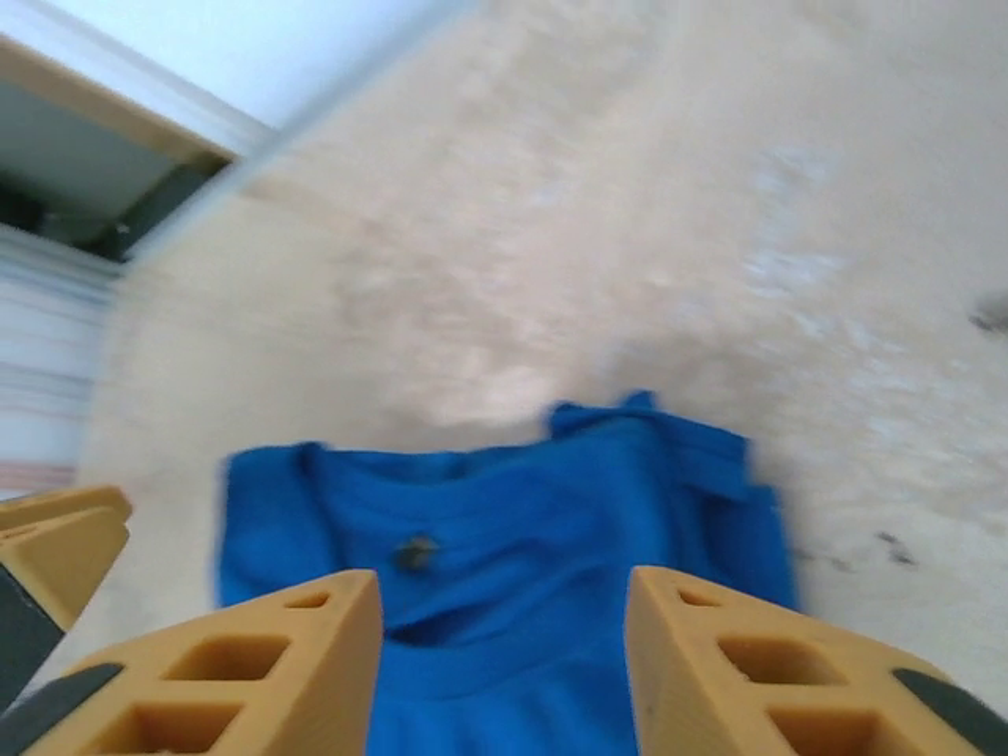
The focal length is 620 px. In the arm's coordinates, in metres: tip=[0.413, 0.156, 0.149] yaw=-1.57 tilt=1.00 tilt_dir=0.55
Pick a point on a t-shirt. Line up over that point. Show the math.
T-shirt: pixel (501, 550)
Spot straight below the gripper: (769, 594)
Offset right in the image ≈ -0.089 m
Offset up in the image ≈ 0.015 m
Image right, in the arm's axes = (cos(yaw), sin(yaw)) = (cos(-1.57), sin(-1.57)) = (0.001, -1.000)
Image up, in the arm's axes = (-sin(yaw), cos(yaw)) = (1.000, 0.001)
Move = offset right * image right + offset up * image up = -0.089 * (0.001, -1.000) + 0.015 * (1.000, 0.001) = (0.015, 0.089) m
New position = tip + move = (0.413, 0.156) + (0.015, 0.089) = (0.428, 0.245) m
Length of the move = sqrt(0.015^2 + 0.089^2) = 0.090 m
Already lined up (within 0.02 m)? 0.090 >= 0.02, so no
